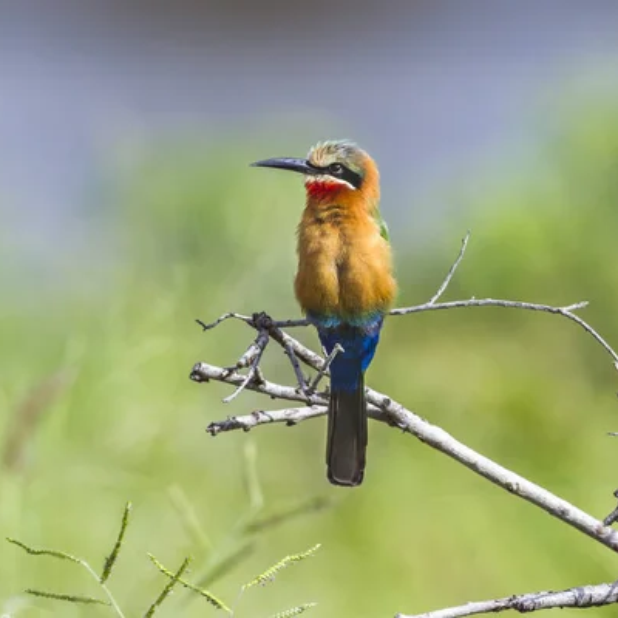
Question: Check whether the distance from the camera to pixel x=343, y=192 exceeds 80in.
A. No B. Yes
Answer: A.

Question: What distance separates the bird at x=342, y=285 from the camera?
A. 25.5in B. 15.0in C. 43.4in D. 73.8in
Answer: C.

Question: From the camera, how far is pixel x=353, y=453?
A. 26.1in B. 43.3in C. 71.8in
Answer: B.

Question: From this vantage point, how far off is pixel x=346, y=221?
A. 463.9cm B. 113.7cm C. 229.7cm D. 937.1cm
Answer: B.

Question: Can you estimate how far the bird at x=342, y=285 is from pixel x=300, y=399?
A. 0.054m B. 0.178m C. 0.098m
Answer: B.

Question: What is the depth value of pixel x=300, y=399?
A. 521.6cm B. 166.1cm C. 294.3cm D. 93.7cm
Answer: D.

